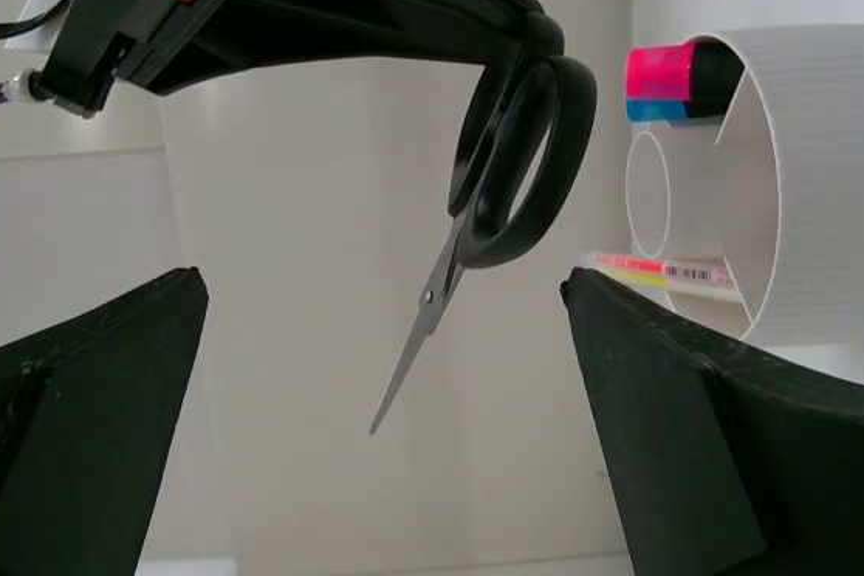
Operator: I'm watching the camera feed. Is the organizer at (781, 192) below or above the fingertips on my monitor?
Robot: above
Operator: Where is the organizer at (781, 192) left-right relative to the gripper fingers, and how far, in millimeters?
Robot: 139 right
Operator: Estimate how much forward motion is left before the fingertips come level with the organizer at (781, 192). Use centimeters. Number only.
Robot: 5.9
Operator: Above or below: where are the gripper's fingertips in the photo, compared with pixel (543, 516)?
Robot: above
